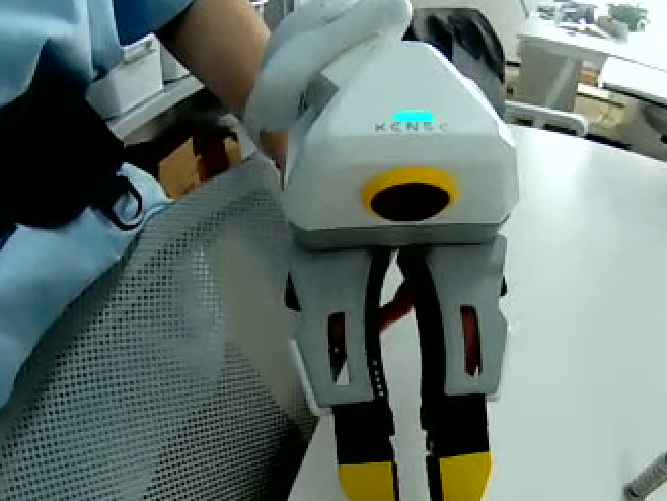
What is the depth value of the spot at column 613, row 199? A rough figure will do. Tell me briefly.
Looks like 19 inches.
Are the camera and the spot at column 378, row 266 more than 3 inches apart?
Yes
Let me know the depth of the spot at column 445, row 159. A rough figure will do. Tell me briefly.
Around 4 inches.
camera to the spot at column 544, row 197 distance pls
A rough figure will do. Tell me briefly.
Looks like 19 inches.
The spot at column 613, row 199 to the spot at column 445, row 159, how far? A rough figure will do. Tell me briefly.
approx 20 inches
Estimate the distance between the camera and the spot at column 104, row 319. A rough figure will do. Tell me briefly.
9 inches or so.
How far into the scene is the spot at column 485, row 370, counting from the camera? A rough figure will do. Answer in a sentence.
It's 6 inches away.
